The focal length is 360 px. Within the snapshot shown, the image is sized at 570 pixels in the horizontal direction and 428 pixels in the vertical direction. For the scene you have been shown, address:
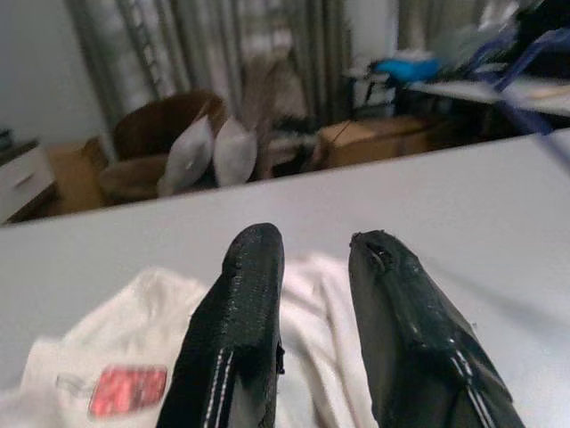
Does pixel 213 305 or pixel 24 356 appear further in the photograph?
pixel 24 356

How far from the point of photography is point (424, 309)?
0.06 meters

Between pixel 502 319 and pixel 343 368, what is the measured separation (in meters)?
0.17

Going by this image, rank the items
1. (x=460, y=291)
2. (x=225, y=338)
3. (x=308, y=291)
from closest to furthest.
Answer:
(x=225, y=338)
(x=308, y=291)
(x=460, y=291)

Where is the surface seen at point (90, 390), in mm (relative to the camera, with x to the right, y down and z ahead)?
(-155, 139, 281)

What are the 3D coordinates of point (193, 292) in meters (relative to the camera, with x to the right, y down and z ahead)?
(-0.099, 0.083, 0.378)

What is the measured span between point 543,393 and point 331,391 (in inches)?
5.72

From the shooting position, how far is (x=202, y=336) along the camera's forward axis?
6.1cm

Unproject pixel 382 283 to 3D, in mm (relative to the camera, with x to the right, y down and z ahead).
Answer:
(19, 14, 73)

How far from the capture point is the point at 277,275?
76 mm

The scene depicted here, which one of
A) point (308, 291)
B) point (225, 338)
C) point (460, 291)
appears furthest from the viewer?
point (460, 291)

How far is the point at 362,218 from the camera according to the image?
0.49 meters

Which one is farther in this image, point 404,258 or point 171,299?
point 171,299

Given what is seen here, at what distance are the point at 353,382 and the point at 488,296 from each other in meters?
0.18

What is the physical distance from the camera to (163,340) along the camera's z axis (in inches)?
12.71

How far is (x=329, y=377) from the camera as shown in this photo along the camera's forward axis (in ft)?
0.69

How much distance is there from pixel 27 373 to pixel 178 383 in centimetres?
33.5

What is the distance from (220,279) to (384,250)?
3.6cm

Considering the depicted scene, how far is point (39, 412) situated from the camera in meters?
0.27

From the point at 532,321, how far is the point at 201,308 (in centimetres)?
31.5

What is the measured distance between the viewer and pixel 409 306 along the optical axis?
6.5 cm

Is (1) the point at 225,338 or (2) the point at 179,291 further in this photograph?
(2) the point at 179,291

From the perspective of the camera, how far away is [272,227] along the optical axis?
3.71 inches
